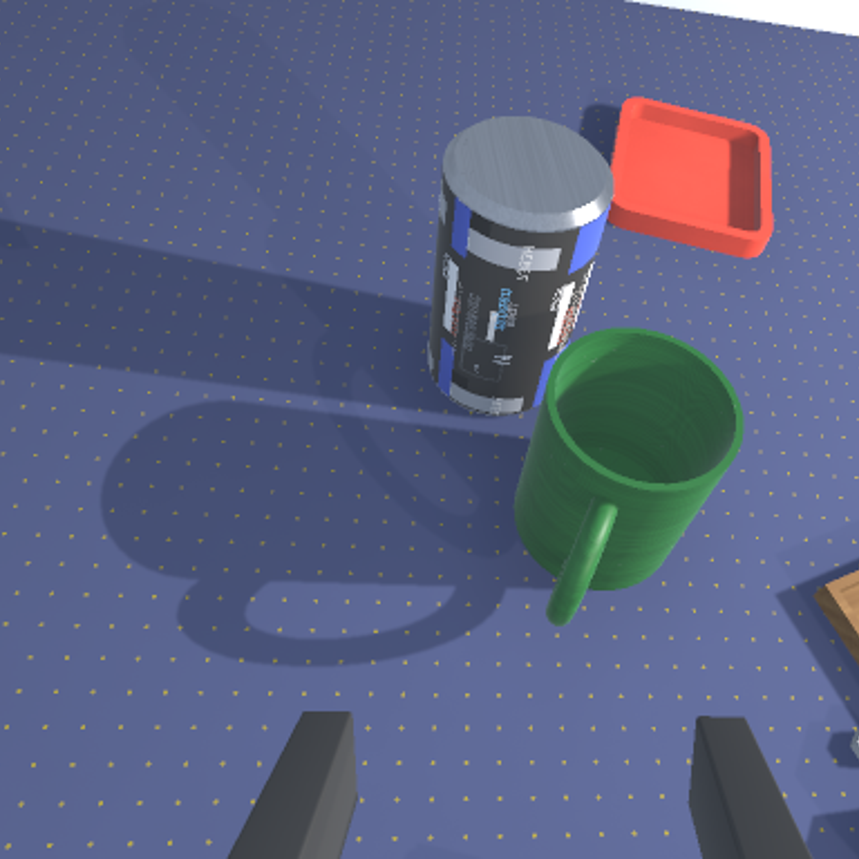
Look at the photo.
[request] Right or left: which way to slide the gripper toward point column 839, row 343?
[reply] That's right.
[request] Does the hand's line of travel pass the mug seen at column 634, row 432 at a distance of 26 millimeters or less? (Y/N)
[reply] N
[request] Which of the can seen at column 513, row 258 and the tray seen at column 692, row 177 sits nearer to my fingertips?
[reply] Closest is the can.
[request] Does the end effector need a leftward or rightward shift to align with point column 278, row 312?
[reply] Left!
